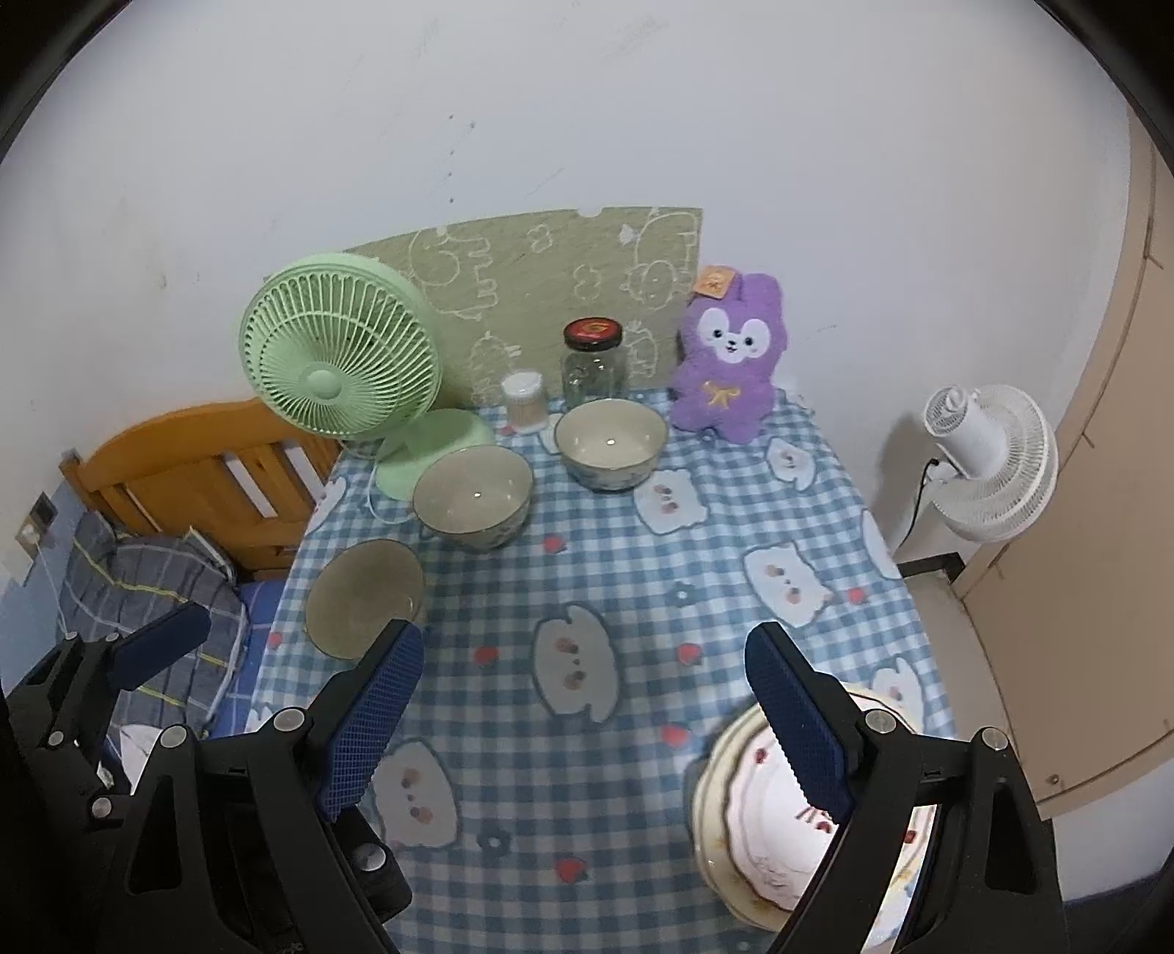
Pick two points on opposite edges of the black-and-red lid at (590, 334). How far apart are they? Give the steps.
Actual span ≈ 6.9 cm
Edges: (563, 334), (622, 334)
Span in pixels = 622 − 563 = 59 px
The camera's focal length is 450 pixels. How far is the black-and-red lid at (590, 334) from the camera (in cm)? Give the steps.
Distance = focal length × actual span / span in pixels = 450 × 6.9 / 59 = 52.6 cm
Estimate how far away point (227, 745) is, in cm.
6.3
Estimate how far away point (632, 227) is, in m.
0.474
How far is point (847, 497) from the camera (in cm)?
47.9
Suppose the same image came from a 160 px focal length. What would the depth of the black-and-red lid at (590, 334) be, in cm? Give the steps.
Distance = focal length × actual span / span in pixels = 160 × 6.9 / 59 = 18.7 cm
